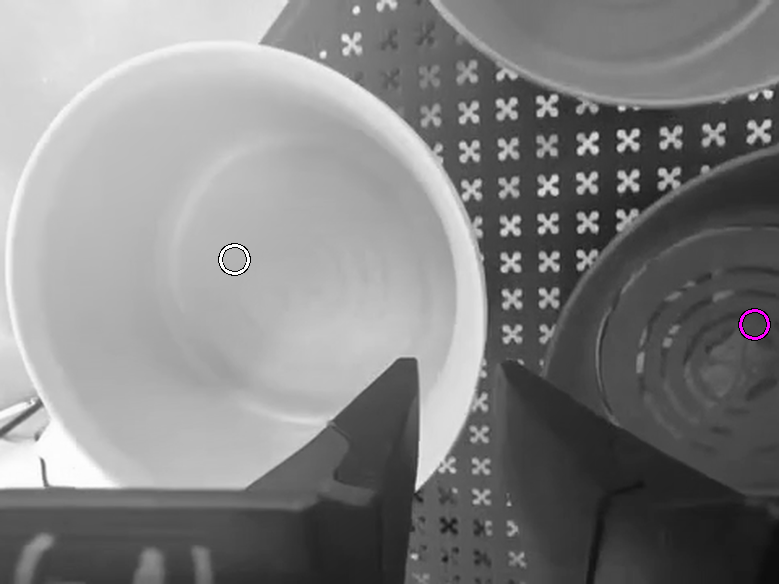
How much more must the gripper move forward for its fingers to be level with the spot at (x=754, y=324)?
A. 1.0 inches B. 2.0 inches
B
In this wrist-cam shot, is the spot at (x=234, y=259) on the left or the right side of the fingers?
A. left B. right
A
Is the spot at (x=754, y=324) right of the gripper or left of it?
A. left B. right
B
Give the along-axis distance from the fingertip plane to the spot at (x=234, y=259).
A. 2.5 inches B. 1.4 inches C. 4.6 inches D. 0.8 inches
A
